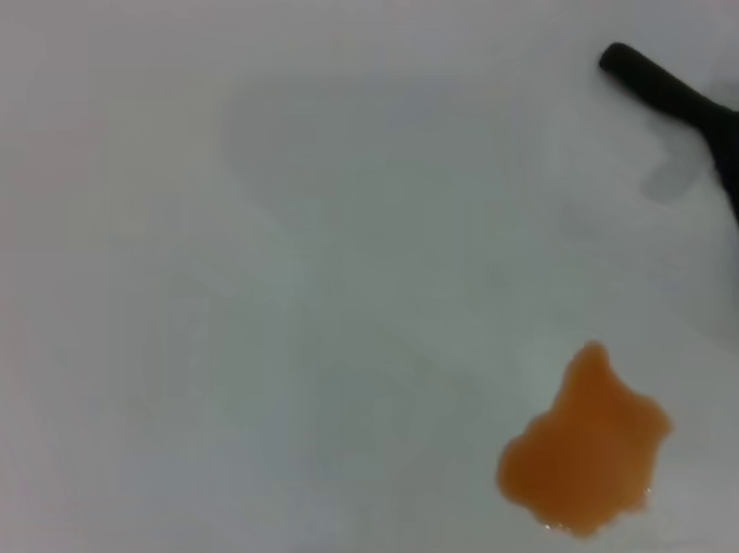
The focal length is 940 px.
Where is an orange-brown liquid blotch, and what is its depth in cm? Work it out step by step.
Location: (584, 446)
Edge pixels: (544, 413), (648, 491)
Span in the image = √((648 − 544)² + (491 − 413)²) = 130 px
Actual span ≈ 3.8 cm
Depth = focal length × actual span / span in the image = 940 × 3.8 / 130 = 27.5 cm
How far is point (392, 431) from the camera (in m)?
0.27
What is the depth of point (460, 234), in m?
0.30
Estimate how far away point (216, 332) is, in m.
0.27
